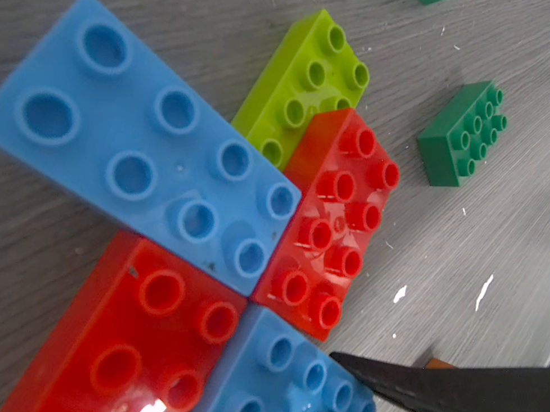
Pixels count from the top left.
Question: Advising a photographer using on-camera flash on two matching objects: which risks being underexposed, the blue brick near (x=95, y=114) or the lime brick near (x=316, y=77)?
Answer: the lime brick

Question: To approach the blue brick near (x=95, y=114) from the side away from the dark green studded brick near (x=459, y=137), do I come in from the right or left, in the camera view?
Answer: left

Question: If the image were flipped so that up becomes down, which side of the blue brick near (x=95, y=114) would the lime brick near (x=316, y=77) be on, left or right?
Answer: right

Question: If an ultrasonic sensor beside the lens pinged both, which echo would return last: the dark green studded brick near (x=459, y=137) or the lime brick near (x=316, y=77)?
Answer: the dark green studded brick

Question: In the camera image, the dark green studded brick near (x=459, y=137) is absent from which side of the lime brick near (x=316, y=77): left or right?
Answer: left

